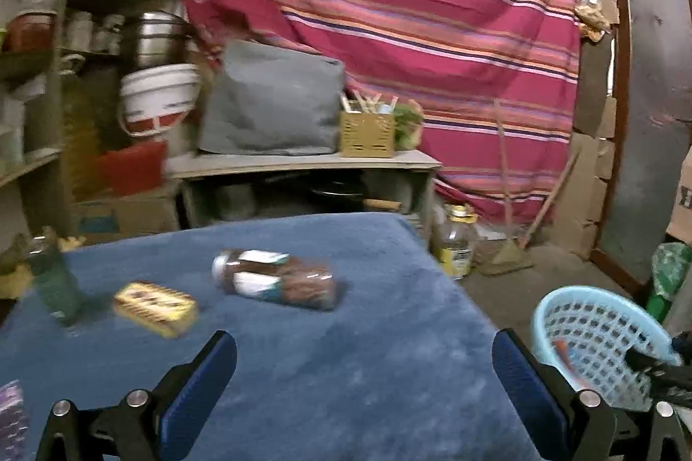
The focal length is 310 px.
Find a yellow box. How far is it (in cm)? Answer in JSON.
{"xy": [154, 310], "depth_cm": 30.7}
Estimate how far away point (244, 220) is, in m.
0.979
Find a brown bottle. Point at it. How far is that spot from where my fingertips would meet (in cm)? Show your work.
Where the fingertips would meet: at (361, 327), depth ~ 13.1 cm
Brown bottle: at (282, 280), depth ~ 34.8 cm
Ahead = object depth - fingertip depth = 34.8 - 13.1 = 21.7 cm
Right of the fingertips ~ -9.0 cm
Down from the fingertips ~ 0.4 cm
Straight-line distance = sqrt(ahead**2 + right**2 + down**2) = sqrt(21.7**2 + (-9.0)**2 + 0.4**2) = 23.5 cm
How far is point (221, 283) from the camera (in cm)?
36.5
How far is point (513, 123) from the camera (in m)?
1.320
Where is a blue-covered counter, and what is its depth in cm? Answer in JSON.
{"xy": [362, 429], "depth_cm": 22.2}
